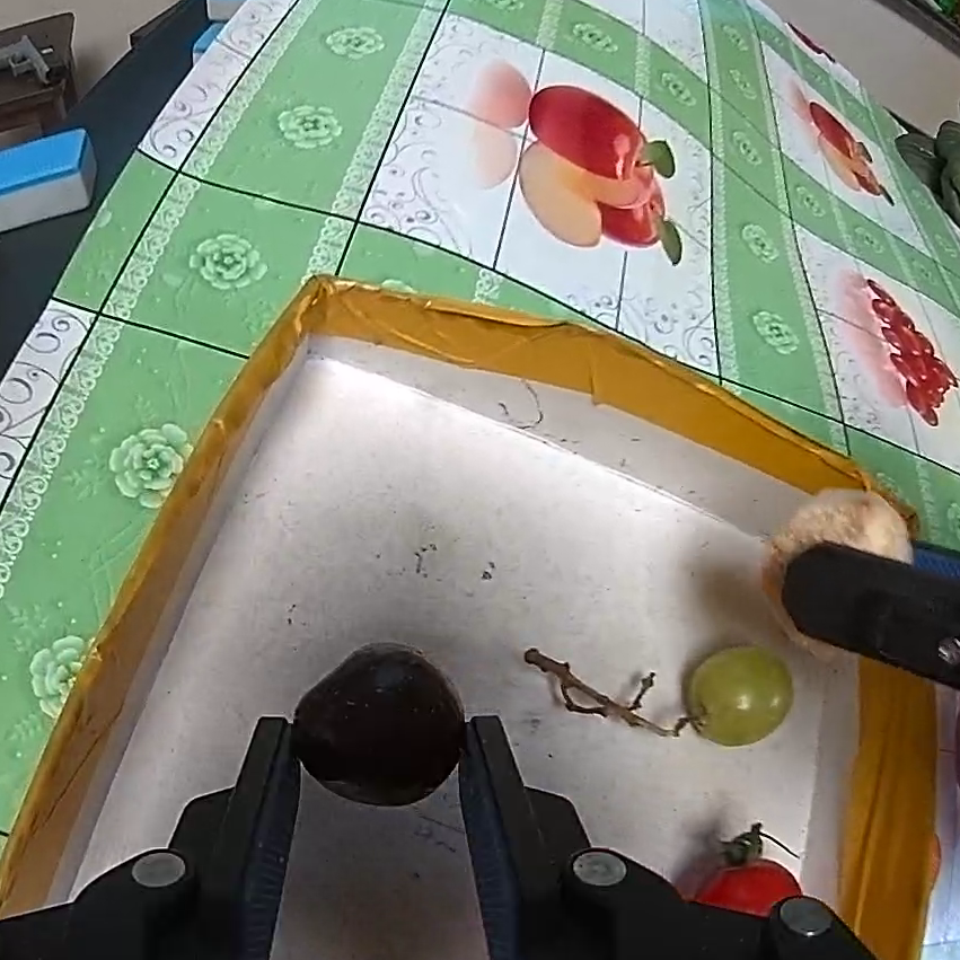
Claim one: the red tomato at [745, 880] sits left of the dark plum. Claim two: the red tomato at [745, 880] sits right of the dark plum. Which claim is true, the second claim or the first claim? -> the second claim
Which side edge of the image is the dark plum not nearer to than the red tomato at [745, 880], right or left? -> right
